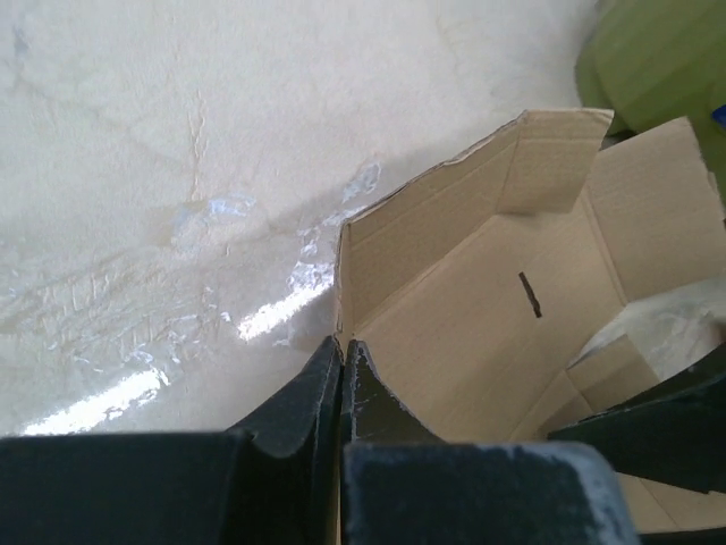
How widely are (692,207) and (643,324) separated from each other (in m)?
0.084

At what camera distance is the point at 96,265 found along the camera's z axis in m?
0.210

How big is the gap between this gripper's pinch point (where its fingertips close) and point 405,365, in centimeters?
6.0

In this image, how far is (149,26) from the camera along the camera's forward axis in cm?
24.1

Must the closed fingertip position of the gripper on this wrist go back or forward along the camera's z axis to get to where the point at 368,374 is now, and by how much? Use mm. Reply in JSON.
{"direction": "back", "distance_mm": 40}

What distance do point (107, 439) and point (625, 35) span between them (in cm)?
31.5

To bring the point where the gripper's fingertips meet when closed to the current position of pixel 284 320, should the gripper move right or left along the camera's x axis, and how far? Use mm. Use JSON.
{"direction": "left", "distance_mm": 36}

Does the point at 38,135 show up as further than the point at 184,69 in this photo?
No

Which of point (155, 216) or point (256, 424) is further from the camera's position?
point (155, 216)

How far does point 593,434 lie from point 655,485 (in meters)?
0.058

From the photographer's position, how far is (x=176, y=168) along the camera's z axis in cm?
22.8

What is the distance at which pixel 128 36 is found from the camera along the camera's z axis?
0.237 metres

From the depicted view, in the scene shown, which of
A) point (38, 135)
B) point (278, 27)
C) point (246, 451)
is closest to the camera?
point (246, 451)

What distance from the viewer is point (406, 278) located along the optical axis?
0.647ft

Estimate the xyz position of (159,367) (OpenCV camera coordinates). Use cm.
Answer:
(-9.9, 4.3, 20.7)

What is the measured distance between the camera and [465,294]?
22.2 cm

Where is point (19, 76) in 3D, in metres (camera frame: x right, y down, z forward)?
(-0.176, -0.100, 0.220)

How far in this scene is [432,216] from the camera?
18.1cm

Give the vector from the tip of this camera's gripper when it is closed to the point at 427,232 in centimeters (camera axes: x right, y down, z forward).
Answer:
(3.2, -4.3, 3.8)

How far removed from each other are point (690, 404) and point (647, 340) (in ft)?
0.362

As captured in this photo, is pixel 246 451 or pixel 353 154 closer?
pixel 246 451

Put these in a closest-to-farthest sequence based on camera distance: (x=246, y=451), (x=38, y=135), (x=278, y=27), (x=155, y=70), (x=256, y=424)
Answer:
(x=246, y=451) < (x=256, y=424) < (x=38, y=135) < (x=155, y=70) < (x=278, y=27)

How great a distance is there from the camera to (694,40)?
0.219 m

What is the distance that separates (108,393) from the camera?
0.655ft

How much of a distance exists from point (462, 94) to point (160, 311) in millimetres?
218

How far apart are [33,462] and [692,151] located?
0.894 ft

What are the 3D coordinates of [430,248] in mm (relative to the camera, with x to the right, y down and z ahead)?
(27, -13, 197)
